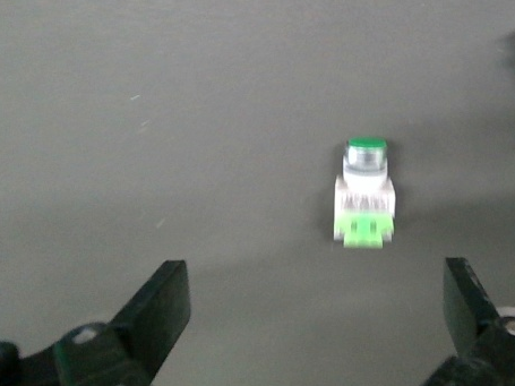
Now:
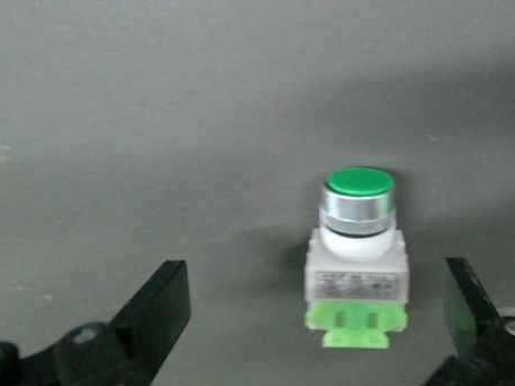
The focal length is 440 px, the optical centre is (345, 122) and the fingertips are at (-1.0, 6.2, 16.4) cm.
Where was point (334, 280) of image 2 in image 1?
[351, 201]
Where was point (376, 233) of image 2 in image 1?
[376, 173]
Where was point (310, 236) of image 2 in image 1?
[338, 177]
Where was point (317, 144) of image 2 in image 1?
[341, 122]
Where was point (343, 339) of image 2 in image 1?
[355, 241]
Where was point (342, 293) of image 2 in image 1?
[356, 209]
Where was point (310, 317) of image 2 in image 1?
[337, 226]
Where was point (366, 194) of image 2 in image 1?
[371, 149]
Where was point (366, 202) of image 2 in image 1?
[370, 154]
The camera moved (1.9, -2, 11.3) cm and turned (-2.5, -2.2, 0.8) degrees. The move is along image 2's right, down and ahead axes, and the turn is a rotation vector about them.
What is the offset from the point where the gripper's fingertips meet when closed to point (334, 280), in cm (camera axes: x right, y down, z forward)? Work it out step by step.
In image 1: (351, 201)
Lens distortion: small
Corrected for the turn = (351, 201) rotated by (2.5, 2.2, -0.8) degrees = (369, 181)
Shift in y = 181 - 280 = -99 px
Pixels from centre = 181 - 122 = 59 px
Depth = (focal length * move down - pixels from centre * move ahead) / shift = (440 * (-2) - 59 * 11.3) / (-99) = (-880 - 666.7) / (-99) = -1546.7 / (-99) = 15.6 cm
Right of the camera = (x - centre x) * depth / focal length = (334 - 345) * 15.6 / 440 = -0.4 cm
Down from the camera = (y - centre y) * depth / focal length = (280 - 122) * 15.6 / 440 = 5.6 cm
Offset = (right, down, depth) - fingertips = (-0.4, 5.6, 15.6) - (-1.0, 6.2, 16.4) = (0.6, -0.6, -0.8) cm
Would closing now pinch that exact spot? yes
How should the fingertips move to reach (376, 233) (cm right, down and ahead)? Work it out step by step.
In image 1: (376, 173)
Lens distortion: small
Corrected for the turn = (376, 173) rotated by (2.5, 2.2, -0.8) degrees = (393, 153)
Shift in y = 153 - 233 = -80 px
Pixels from centre = 153 - 122 = 31 px
Depth = (focal length * move down - pixels from centre * move ahead) / shift = (440 * (-2) - 31 * 11.3) / (-80) = (-880 - 350.3) / (-80) = -1230.3 / (-80) = 15.4 cm
Right of the camera = (x - centre x) * depth / focal length = (376 - 345) * 15.4 / 440 = 1.1 cm
Down from the camera = (y - centre y) * depth / focal length = (233 - 122) * 15.4 / 440 = 3.9 cm
Offset = (right, down, depth) - fingertips = (1.1, 3.9, 15.4) - (-1.0, 6.2, 16.4) = (2.1, -2.3, -1.0) cm
Would closing now pinch that exact spot? no
